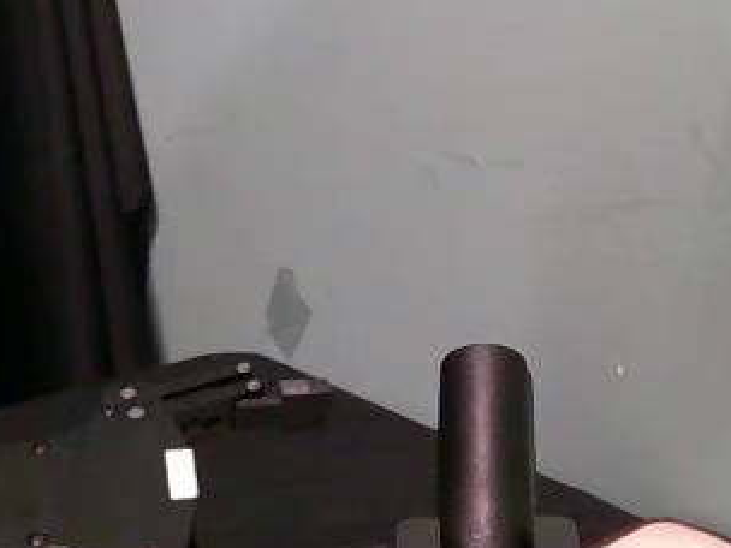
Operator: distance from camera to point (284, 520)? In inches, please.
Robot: around 21.0 inches
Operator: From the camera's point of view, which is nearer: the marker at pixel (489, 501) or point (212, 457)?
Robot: the marker at pixel (489, 501)
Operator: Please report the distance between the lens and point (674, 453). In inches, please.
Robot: around 19.0 inches
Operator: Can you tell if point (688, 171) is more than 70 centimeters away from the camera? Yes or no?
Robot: no
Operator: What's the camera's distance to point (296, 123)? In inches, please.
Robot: around 27.6 inches
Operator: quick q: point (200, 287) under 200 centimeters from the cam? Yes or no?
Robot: yes
